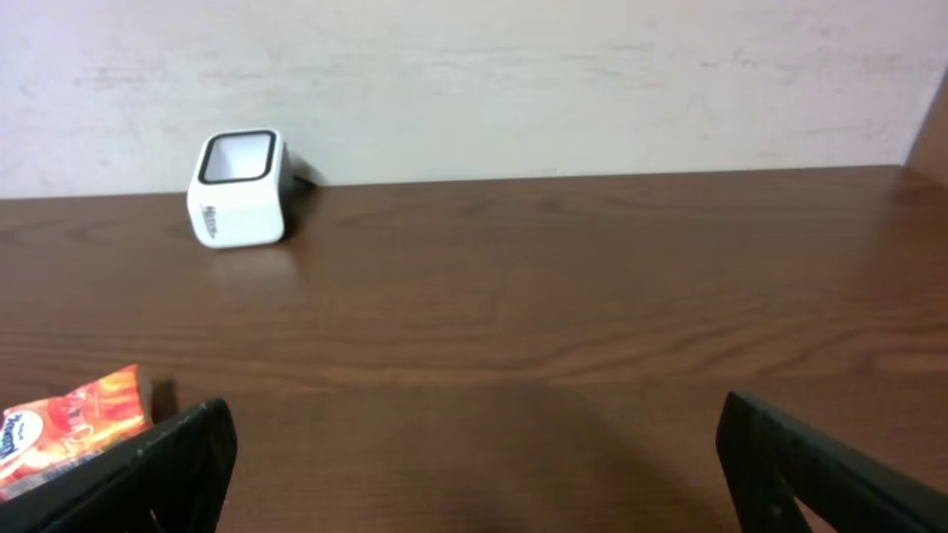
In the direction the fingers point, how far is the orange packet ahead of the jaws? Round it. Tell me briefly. Looks like 13 cm.
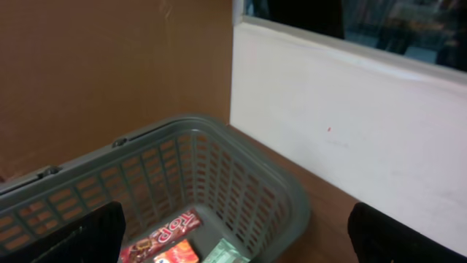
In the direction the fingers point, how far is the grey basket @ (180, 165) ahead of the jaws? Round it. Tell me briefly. Looks like 35 cm.
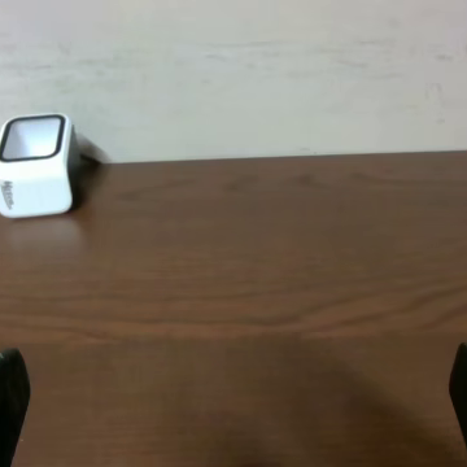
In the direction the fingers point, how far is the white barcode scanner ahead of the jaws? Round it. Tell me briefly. Looks like 38 cm.
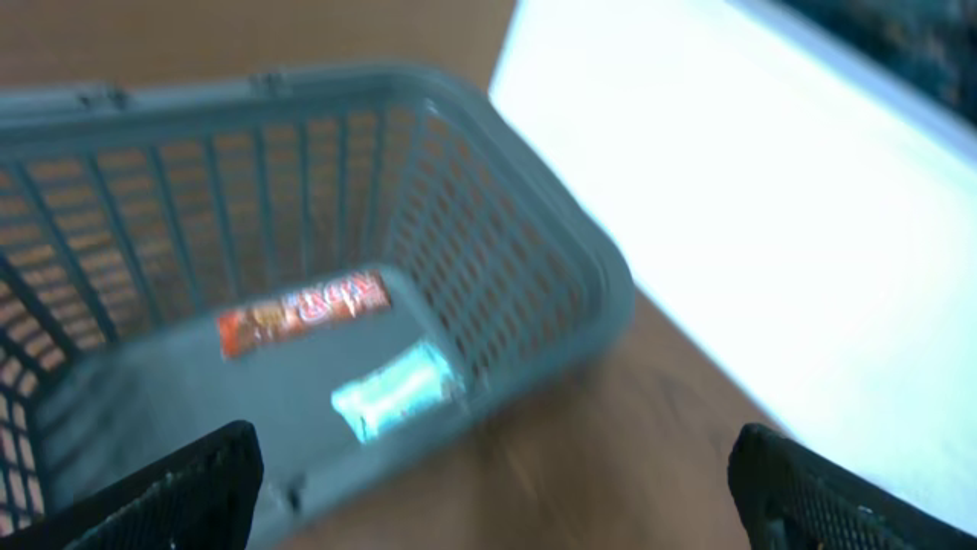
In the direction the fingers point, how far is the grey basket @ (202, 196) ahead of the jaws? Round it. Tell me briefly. Looks like 31 cm.
